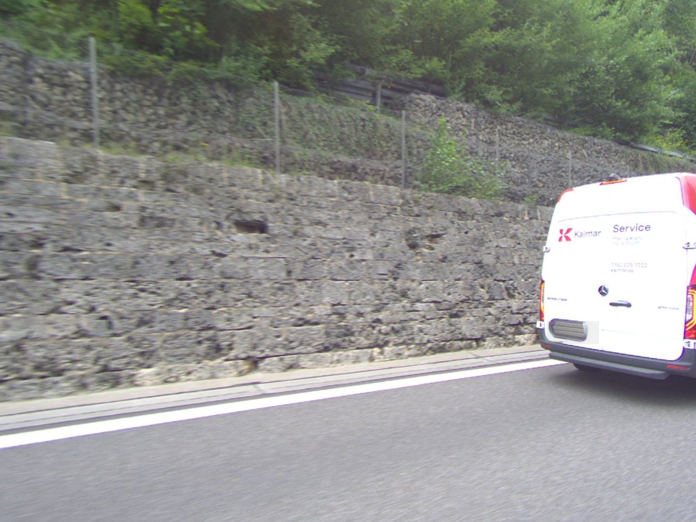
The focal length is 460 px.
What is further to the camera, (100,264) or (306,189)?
(306,189)

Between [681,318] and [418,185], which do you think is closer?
[681,318]

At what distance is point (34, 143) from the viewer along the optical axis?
208 inches

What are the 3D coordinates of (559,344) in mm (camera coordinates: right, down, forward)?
(2232, 855, 4965)

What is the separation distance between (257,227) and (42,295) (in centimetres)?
288

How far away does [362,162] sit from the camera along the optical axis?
876cm

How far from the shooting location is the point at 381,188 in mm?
7998

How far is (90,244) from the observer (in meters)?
5.34

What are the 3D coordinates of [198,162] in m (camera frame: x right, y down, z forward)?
(-2.05, -1.30, 6.29)

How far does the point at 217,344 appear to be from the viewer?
232 inches

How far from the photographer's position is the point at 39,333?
4.85m

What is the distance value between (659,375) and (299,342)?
13.5 feet

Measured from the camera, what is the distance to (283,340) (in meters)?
6.32

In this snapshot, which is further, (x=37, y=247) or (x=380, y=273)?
(x=380, y=273)

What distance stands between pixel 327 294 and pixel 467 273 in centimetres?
304

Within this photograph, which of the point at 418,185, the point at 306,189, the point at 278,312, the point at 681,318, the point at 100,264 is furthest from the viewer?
the point at 418,185

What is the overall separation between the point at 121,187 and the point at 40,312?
171cm

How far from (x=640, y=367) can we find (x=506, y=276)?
5.17 ft

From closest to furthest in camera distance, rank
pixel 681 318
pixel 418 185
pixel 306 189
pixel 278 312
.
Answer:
1. pixel 681 318
2. pixel 278 312
3. pixel 306 189
4. pixel 418 185

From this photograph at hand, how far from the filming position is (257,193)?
6.67 meters

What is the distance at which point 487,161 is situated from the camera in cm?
1124

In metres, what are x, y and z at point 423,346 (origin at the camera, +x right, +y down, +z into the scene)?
(1.24, 1.36, 7.65)

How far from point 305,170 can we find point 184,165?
1.89 meters
